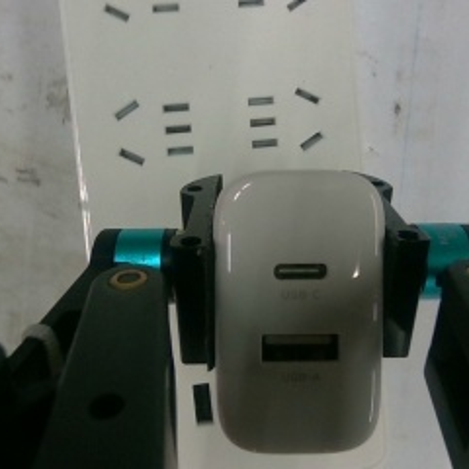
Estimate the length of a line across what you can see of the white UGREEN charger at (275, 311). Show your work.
Physical span: about 3.4 cm
Opposite edges: (217, 311), (382, 311)
Apparent span = 382 - 217 = 165 px
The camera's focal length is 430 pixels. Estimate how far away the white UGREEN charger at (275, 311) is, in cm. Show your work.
Distance from the camera = focal length * physical span / apparent span = 430 * 3.4 / 165 = 8.9 cm
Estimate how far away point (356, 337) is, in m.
0.087
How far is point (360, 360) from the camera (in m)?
0.087
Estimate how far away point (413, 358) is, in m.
0.164
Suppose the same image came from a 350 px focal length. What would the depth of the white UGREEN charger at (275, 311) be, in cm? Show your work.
Distance from the camera = focal length * physical span / apparent span = 350 * 3.4 / 165 = 7.2 cm
